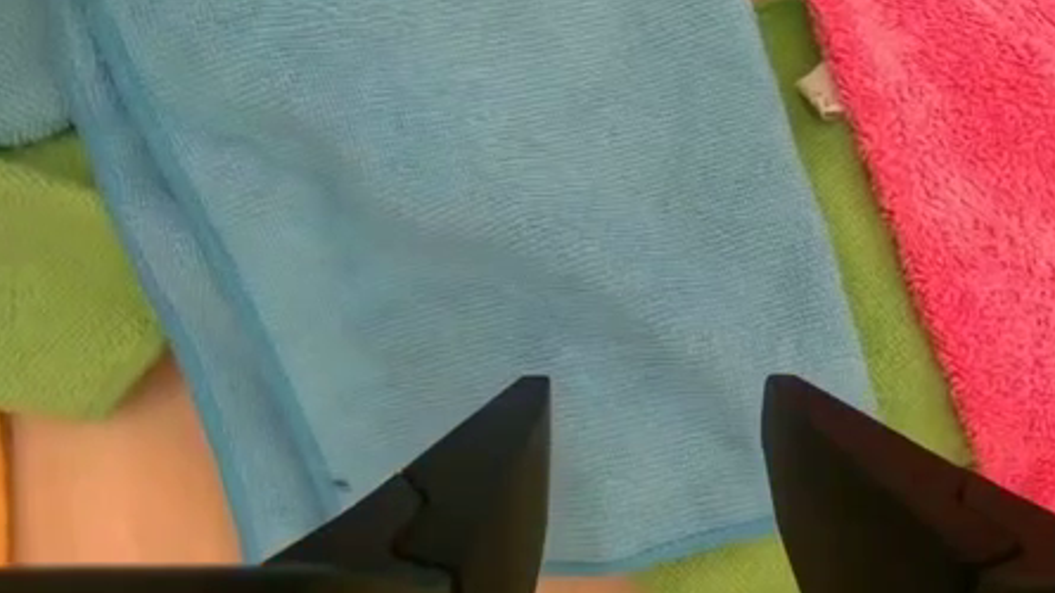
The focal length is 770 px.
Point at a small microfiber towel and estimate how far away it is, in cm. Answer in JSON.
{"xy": [420, 88], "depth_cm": 21.5}
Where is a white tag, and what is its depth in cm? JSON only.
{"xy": [816, 86], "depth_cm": 24.8}
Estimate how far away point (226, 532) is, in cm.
24.5
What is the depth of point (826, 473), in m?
0.085
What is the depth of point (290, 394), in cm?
23.1
